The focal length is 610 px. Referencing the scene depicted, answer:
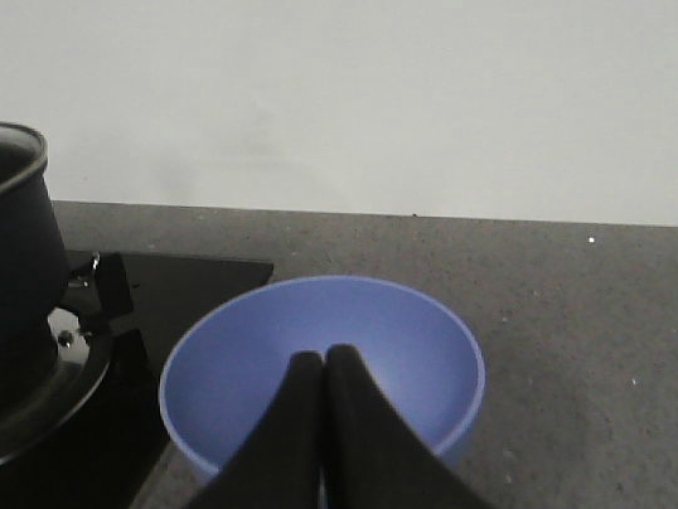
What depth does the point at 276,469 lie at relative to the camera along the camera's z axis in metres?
0.075

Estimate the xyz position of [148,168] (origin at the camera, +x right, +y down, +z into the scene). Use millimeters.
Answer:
(-193, -87, 616)

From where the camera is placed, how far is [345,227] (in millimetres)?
552

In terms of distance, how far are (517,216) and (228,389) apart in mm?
339

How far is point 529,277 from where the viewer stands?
18.45 inches

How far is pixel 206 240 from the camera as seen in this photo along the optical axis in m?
0.548

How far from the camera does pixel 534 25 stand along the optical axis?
478 mm

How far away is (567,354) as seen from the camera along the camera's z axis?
39.3cm

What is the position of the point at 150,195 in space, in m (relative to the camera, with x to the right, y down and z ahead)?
(-0.195, -0.061, 0.633)

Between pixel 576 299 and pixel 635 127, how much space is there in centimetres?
16.4

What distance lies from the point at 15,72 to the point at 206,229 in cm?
24.7

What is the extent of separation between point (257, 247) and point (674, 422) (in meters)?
0.328

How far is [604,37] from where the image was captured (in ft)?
1.549

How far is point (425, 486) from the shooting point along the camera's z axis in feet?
0.234

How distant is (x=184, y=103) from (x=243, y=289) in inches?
8.21

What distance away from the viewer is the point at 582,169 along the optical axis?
530 mm

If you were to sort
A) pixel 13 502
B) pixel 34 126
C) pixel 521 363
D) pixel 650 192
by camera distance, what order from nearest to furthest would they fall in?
1. pixel 13 502
2. pixel 521 363
3. pixel 650 192
4. pixel 34 126

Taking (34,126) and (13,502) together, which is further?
(34,126)

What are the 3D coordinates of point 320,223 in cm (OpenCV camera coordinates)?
(-1.7, -2.8, 56.0)

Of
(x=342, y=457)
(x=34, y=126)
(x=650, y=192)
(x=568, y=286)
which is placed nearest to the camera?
(x=342, y=457)

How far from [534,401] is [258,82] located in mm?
353

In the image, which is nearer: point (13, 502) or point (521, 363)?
point (13, 502)

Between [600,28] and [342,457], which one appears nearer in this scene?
[342,457]
